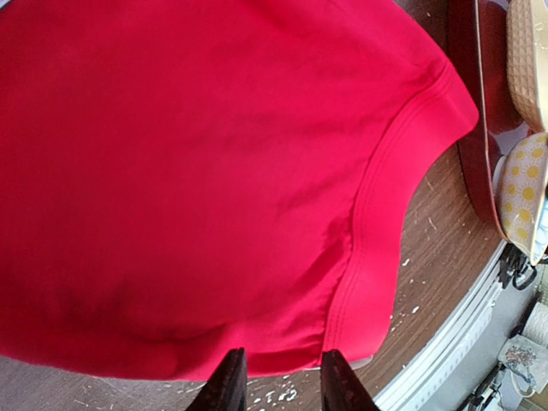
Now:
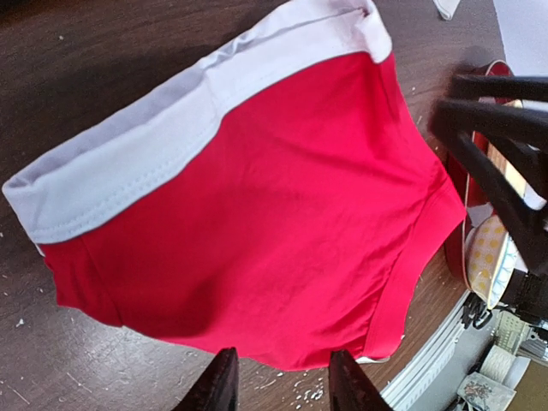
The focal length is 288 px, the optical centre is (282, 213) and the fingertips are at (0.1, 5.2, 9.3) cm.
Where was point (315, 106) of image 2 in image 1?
out of view
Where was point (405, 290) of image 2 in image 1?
[384, 248]
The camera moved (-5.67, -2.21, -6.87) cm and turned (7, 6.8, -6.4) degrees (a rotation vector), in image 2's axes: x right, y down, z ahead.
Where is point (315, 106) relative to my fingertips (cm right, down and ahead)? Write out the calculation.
In image 1: out of view, so can't triangulate
Depth by eye ≈ 13.3 cm
Right of the camera ≈ 1.6 cm
Down from the camera ≈ -5.2 cm
From the fingertips = (right, down, depth) − fingertips = (1.6, -5.2, 13.3) − (0.1, 5.2, 9.3) = (1.5, -10.4, 4.0) cm
Is that point where the fingertips would close? no
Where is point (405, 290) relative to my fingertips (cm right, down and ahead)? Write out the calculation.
In image 1: (384, 248)
Lens distortion: too large to triangulate
Depth by eye ≈ 19.1 cm
Right of the camera ≈ 8.9 cm
Down from the camera ≈ 5.6 cm
From the fingertips = (right, down, depth) − fingertips = (8.9, 5.6, 19.1) − (0.1, 5.2, 9.3) = (8.8, 0.4, 9.8) cm
Is that point where the fingertips would close? no
